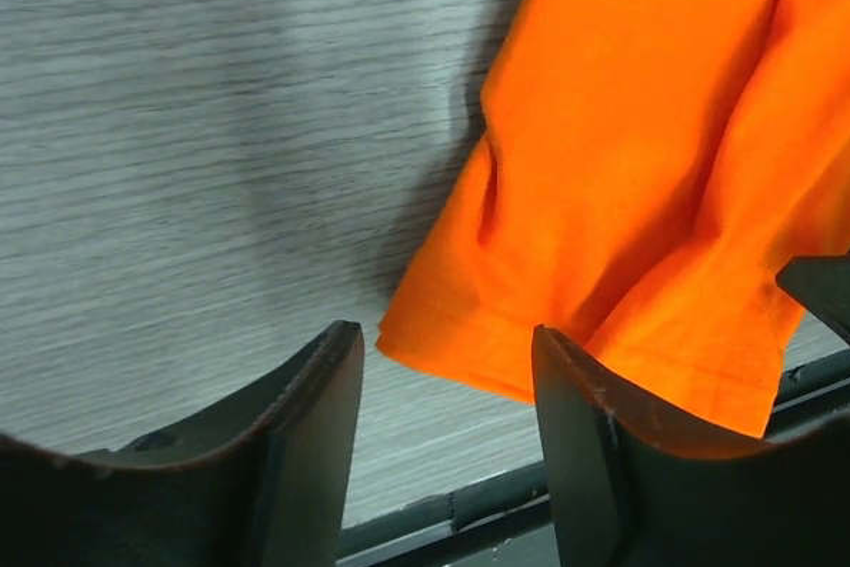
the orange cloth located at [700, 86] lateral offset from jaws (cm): right by 7.8
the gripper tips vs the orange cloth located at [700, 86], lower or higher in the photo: lower
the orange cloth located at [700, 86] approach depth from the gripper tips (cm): 7.0
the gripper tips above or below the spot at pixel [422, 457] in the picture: above
